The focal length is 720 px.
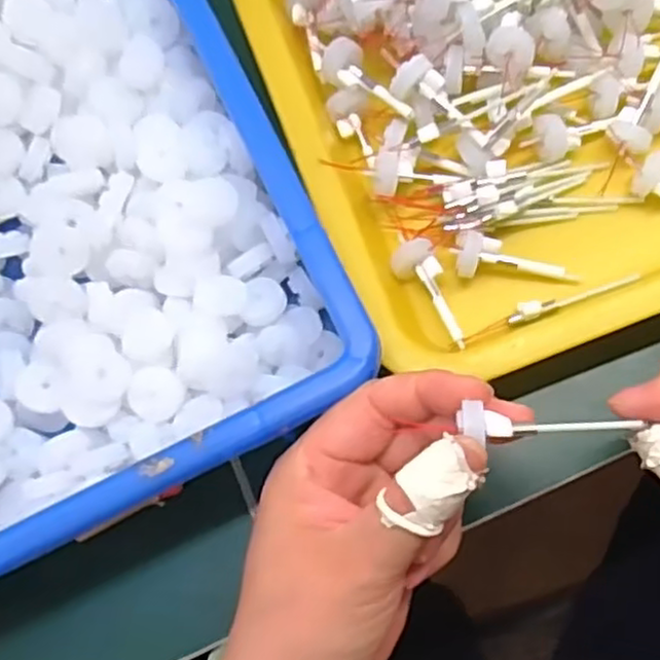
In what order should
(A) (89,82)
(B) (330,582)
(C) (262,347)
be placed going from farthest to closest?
(A) (89,82) > (C) (262,347) > (B) (330,582)

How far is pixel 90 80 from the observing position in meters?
0.34

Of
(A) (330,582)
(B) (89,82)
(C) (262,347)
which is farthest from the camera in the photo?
(B) (89,82)

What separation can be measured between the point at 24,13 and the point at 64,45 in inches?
1.00

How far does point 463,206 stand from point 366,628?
18.3cm

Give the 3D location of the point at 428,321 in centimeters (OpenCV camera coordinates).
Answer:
(4.6, -0.3, 32.3)

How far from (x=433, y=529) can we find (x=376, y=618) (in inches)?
1.63

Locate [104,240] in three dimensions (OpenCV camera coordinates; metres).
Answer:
(-0.090, -0.035, 0.327)

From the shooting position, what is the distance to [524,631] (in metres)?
0.56

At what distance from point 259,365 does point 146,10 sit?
167mm

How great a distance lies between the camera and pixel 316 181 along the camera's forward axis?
321 millimetres

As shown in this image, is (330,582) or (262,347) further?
(262,347)

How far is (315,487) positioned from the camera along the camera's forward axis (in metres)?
0.25

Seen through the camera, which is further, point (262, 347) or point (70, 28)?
point (70, 28)

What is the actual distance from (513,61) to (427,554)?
0.21 m

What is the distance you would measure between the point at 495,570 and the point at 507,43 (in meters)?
0.78

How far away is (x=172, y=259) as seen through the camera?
311mm

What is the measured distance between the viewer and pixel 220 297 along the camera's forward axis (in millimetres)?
307

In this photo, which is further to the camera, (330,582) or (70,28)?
(70,28)

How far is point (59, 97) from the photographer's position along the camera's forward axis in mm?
349

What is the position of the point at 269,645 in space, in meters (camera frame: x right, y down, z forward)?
(-0.019, 0.106, 0.240)

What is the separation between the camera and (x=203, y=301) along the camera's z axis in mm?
306

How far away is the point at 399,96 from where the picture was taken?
1.075 feet
